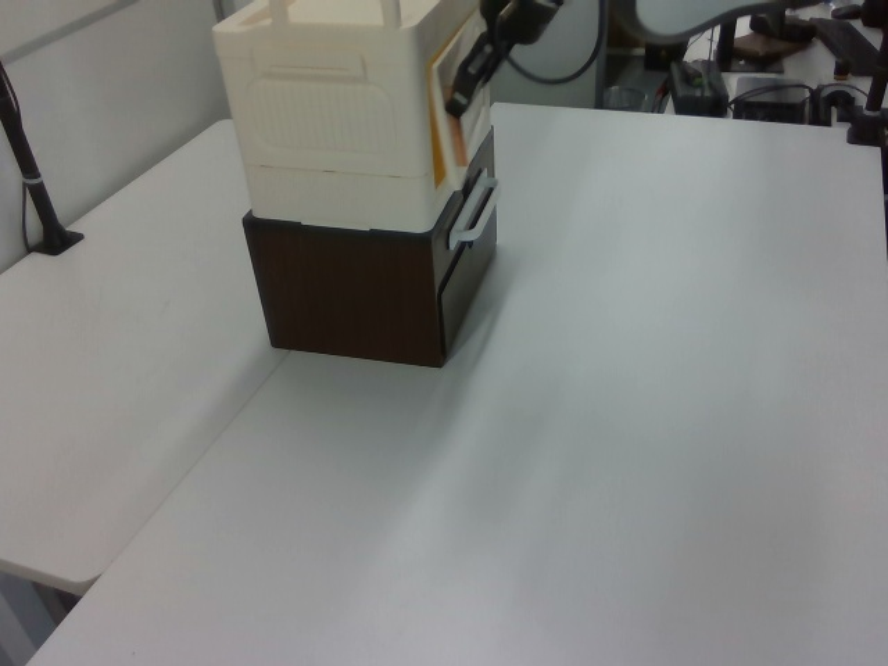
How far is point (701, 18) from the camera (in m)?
0.741
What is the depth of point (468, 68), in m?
0.888
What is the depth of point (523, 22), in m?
0.862
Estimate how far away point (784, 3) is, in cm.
73.7
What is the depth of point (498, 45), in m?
0.885
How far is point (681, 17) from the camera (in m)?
0.736
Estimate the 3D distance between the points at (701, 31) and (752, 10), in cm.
4.5
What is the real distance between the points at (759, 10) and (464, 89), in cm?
32.0
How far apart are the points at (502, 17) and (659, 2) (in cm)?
18.9
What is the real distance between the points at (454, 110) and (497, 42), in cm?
11.4
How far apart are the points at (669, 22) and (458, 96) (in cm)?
28.8
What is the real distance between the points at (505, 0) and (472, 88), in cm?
9.8
